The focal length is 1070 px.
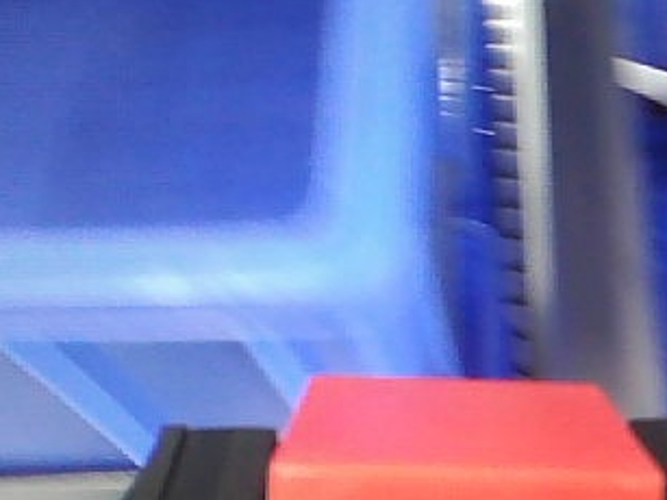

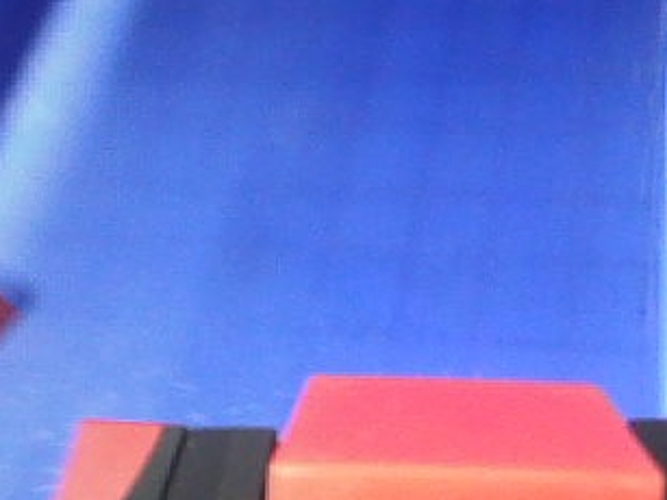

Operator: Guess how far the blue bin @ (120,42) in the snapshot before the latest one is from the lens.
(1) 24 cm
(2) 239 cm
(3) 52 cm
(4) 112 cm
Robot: (3)
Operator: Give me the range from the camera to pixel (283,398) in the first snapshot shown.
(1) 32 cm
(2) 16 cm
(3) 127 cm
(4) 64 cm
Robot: (1)
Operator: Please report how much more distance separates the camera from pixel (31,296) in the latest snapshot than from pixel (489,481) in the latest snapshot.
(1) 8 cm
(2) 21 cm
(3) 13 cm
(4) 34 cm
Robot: (4)
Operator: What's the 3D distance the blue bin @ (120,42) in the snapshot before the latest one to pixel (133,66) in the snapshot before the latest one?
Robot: 2 cm
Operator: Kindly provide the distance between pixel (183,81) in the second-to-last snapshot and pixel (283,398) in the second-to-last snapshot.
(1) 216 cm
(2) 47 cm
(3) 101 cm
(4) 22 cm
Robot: (4)
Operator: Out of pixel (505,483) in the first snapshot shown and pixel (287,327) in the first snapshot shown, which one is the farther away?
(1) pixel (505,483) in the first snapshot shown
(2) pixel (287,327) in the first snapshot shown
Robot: (2)
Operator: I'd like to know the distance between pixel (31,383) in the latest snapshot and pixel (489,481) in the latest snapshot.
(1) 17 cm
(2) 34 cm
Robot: (2)
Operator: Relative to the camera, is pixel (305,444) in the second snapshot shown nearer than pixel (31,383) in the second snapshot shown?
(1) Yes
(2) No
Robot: (1)
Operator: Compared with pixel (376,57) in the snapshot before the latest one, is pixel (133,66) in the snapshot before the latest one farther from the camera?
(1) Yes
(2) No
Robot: (1)
